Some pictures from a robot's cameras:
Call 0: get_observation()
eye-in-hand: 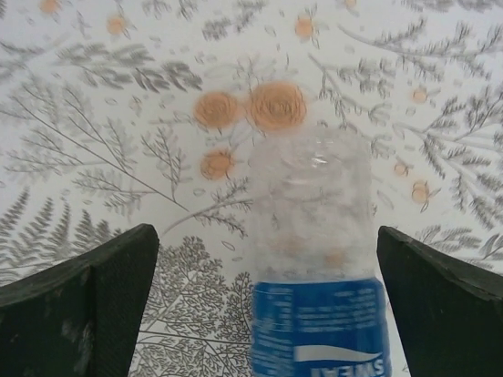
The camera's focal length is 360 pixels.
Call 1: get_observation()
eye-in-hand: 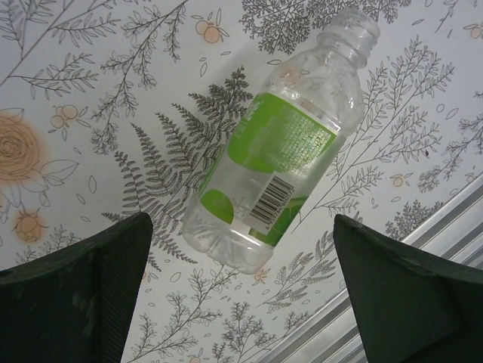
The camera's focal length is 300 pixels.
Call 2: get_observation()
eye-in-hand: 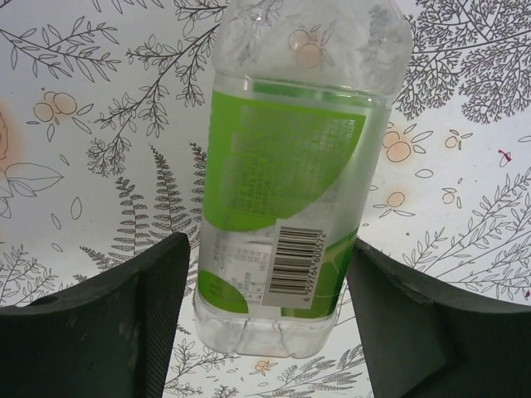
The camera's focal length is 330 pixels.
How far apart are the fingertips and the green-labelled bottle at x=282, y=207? approximately 5.6cm
